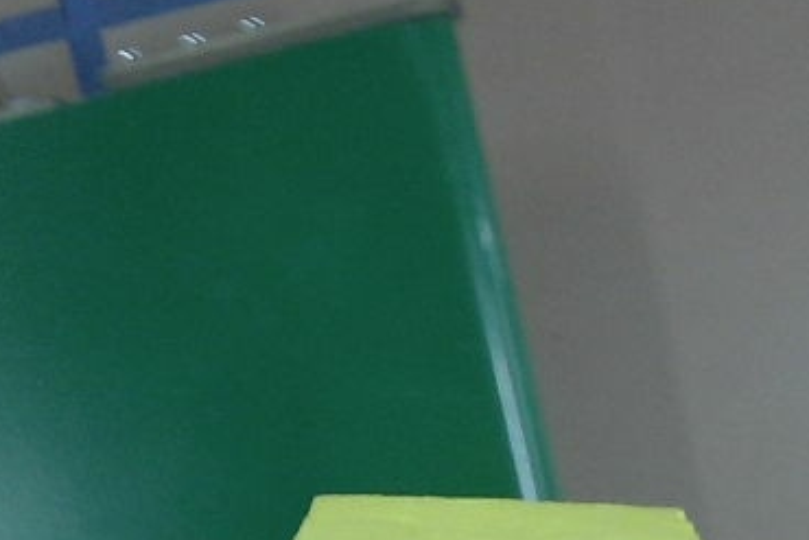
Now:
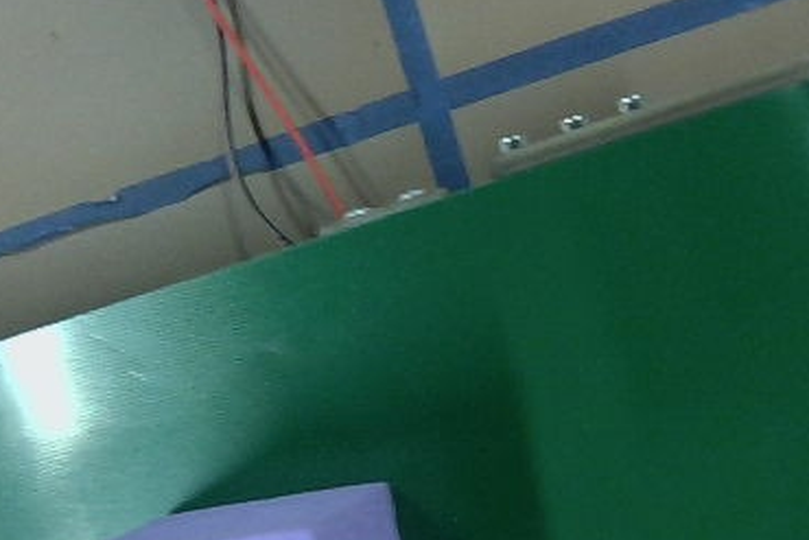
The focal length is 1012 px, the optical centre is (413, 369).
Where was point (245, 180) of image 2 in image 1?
out of view
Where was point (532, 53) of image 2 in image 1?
out of view
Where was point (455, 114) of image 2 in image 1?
[105, 32]
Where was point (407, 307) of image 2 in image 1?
[14, 216]
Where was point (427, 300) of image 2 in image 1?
[35, 210]
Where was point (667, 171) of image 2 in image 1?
[281, 91]
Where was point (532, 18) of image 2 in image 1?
out of view
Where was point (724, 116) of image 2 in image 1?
[336, 41]
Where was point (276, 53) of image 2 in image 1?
out of view
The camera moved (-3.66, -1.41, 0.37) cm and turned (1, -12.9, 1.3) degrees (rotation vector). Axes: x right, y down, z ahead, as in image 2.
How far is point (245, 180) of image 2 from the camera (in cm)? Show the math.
Match in image 1: out of view, so can't triangulate
Depth by eye ≈ 32.1 cm
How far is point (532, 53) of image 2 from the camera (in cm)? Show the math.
Match in image 1: out of view, so can't triangulate
Depth by eye ≈ 30.1 cm
